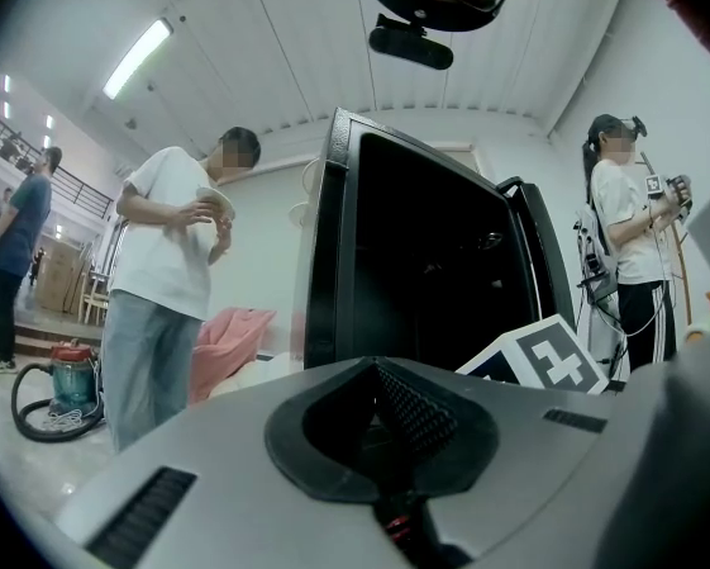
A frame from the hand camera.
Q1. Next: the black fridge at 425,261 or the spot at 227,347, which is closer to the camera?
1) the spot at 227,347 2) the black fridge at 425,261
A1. 2

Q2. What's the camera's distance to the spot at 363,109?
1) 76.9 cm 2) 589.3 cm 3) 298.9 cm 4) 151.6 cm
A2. 4

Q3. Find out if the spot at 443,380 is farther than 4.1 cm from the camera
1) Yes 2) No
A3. 1

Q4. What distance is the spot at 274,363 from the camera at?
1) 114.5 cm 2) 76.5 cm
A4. 1

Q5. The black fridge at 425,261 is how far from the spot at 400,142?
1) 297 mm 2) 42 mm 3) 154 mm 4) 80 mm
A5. 1

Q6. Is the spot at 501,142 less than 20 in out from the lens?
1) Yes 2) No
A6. 2

